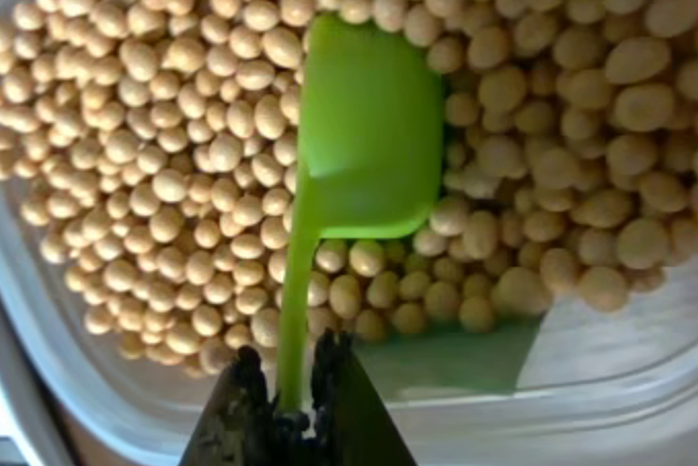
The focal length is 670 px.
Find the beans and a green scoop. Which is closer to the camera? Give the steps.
Beans: pixel (152, 115), depth ≈ 13.5 cm
Green scoop: pixel (370, 126), depth ≈ 10.4 cm
Compare the depths: 10.4 < 13.5
Answer: green scoop
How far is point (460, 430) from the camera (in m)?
0.097
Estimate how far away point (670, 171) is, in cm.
8.8
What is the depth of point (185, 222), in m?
0.139
